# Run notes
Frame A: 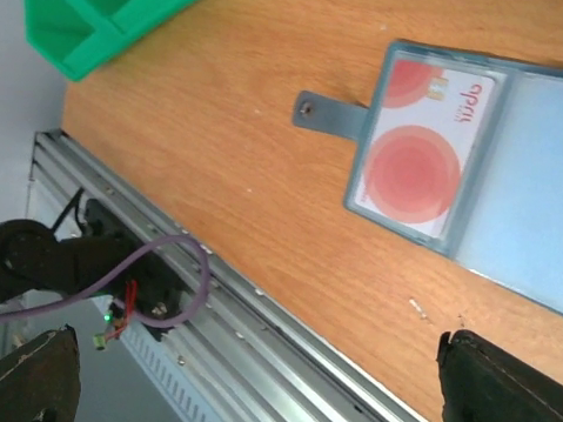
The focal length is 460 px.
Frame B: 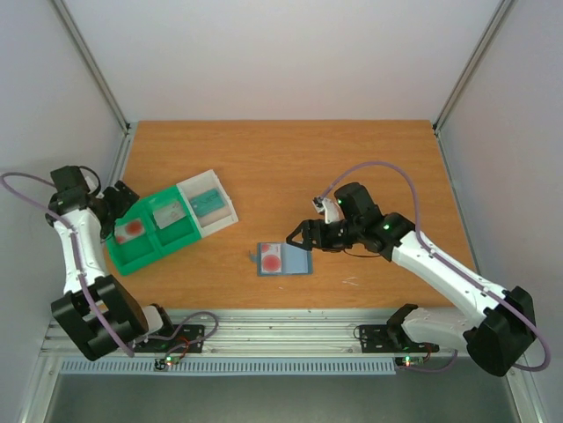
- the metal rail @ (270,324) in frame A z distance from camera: 361 mm
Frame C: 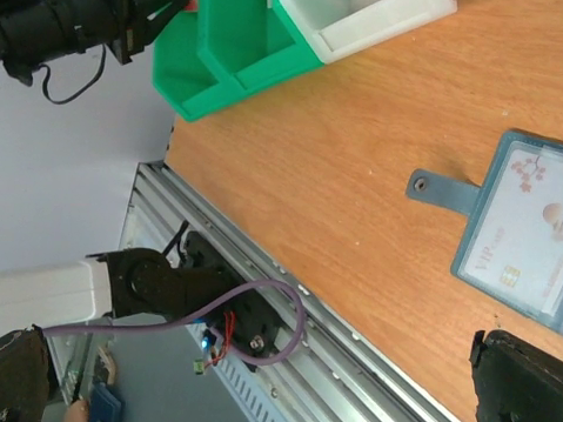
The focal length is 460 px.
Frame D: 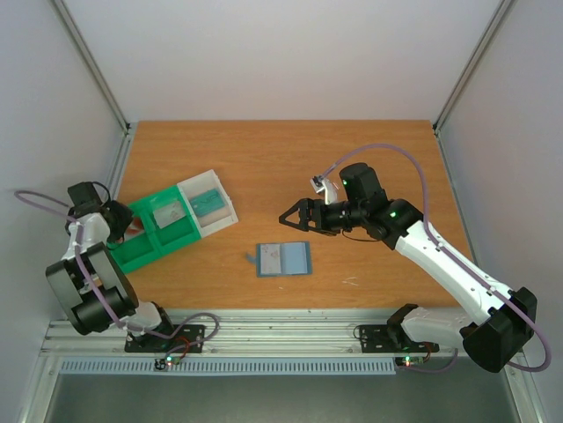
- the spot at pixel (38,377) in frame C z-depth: 91 mm
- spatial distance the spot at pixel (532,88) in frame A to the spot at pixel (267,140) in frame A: 179 mm
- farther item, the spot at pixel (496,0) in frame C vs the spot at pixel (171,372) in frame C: The spot at pixel (171,372) in frame C
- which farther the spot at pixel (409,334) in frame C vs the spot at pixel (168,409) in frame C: The spot at pixel (168,409) in frame C
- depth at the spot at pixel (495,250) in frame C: 299 mm
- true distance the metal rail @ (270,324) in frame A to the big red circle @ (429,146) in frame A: 187 mm
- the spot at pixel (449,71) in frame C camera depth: 339 mm
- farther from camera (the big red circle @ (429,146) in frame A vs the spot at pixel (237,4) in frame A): The spot at pixel (237,4) in frame A
